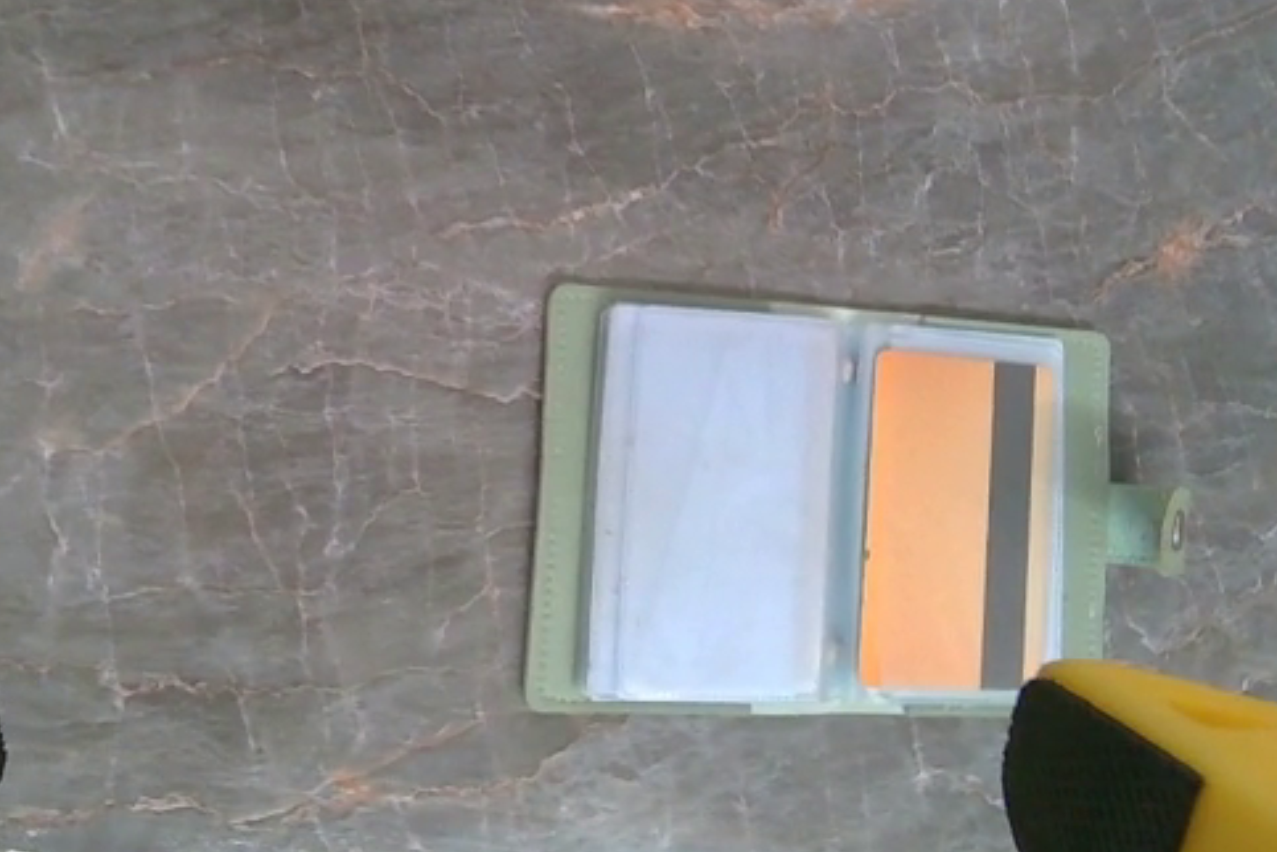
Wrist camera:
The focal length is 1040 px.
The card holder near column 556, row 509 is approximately 10.4 centimeters in width.
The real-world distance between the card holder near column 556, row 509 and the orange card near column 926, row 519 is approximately 9.7 centimeters.
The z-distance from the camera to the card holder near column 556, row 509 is 25.8 centimeters.
